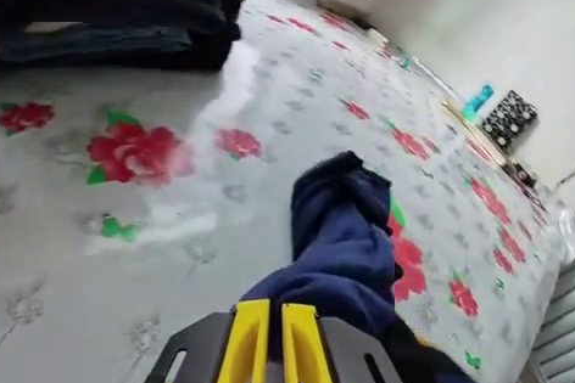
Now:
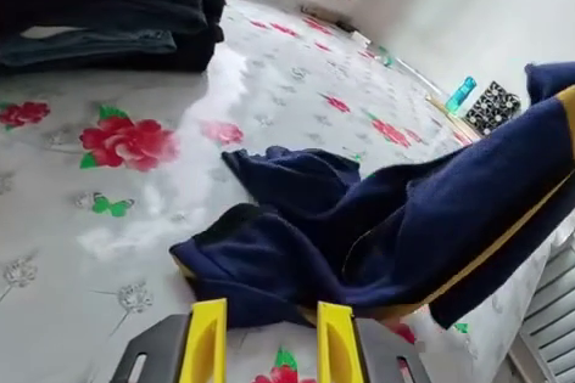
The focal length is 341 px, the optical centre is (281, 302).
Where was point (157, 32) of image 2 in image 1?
[172, 29]
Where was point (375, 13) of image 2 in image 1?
[394, 12]
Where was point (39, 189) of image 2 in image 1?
[43, 207]
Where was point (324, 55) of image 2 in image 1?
[342, 54]
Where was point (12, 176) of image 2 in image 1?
[14, 192]
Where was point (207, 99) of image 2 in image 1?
[221, 101]
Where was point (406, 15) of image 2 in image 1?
[425, 15]
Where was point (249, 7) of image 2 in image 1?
[265, 0]
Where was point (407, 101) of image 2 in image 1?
[425, 107]
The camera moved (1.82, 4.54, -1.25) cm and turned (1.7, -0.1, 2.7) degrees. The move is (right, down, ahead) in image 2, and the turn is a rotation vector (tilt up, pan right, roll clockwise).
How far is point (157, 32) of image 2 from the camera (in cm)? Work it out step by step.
Same point in image 1: (172, 29)
Lens distortion: too large to triangulate
Depth ~ 43.6 cm
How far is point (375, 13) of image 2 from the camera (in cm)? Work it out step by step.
Same point in image 1: (394, 12)
Lens distortion: too large to triangulate
Depth ~ 160.5 cm
